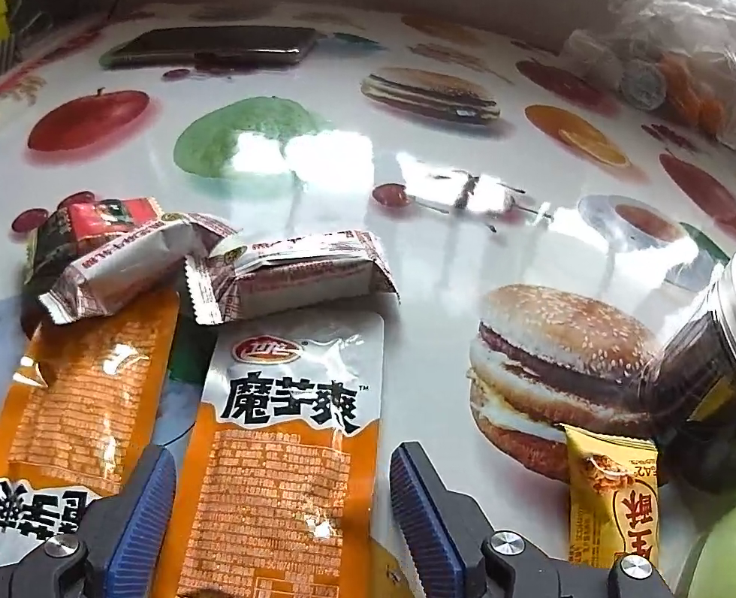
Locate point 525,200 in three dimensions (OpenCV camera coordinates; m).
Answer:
(0.080, -0.049, 0.219)

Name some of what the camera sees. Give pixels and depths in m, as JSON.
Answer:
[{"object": "glossy fruit-and-burger printed tablecloth", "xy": [432, 184], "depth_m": 0.217}]

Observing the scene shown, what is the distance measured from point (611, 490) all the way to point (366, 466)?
2.75 inches

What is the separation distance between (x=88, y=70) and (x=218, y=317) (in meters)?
0.311

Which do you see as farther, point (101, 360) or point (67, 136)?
point (67, 136)

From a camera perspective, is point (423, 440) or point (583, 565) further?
point (423, 440)

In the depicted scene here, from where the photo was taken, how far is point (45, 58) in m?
0.331

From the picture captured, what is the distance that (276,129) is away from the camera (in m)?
0.236

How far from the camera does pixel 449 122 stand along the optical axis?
0.864 feet

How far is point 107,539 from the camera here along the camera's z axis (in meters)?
0.068

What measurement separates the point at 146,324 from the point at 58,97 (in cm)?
25.6

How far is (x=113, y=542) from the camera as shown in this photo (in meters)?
0.067

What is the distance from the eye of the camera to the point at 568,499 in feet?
0.406

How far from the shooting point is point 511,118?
0.281 m

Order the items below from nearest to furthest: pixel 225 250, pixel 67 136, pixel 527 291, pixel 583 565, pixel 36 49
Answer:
1. pixel 583 565
2. pixel 225 250
3. pixel 527 291
4. pixel 67 136
5. pixel 36 49

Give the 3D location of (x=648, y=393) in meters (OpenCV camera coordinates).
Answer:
(0.110, 0.033, 0.152)

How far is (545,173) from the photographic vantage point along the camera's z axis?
24.1cm

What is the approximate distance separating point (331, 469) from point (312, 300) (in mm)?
60
